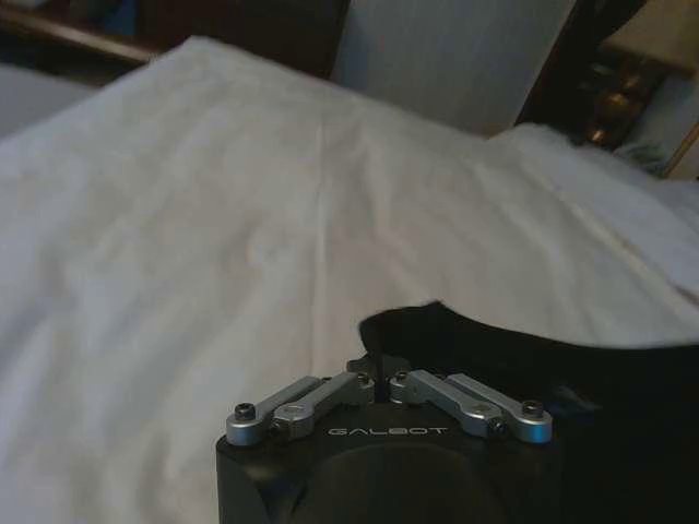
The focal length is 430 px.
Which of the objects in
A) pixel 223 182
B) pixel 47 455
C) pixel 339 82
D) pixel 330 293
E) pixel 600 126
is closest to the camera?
pixel 47 455

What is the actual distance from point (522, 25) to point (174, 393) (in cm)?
348.5

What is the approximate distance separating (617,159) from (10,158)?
65.39 inches

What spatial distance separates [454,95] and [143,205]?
317.1cm

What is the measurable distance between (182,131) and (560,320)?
1.998 feet

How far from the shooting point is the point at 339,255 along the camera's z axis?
49.1 centimetres

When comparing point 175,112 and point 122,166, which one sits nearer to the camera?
point 122,166

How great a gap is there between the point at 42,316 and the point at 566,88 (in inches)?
138.34

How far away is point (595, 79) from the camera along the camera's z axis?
2991 mm

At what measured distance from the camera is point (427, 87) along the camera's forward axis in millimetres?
3158

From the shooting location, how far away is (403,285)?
1.607 feet

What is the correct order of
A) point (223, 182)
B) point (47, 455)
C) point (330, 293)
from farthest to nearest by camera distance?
point (223, 182) → point (330, 293) → point (47, 455)

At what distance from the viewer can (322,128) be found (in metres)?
0.86

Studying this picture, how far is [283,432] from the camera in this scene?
12.3 cm

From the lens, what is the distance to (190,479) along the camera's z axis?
0.810 feet

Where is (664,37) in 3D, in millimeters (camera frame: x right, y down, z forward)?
(1328, -982, 1814)

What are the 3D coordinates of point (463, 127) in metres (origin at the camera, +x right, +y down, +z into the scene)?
(0.866, -1.095, 3.315)

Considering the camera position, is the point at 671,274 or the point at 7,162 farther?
the point at 671,274

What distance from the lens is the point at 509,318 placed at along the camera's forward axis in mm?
500

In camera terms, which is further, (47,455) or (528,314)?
(528,314)

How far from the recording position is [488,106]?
3.27 m

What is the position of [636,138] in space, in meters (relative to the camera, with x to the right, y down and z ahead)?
(1.474, -0.678, 2.209)

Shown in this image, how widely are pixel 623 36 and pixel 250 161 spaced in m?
2.08
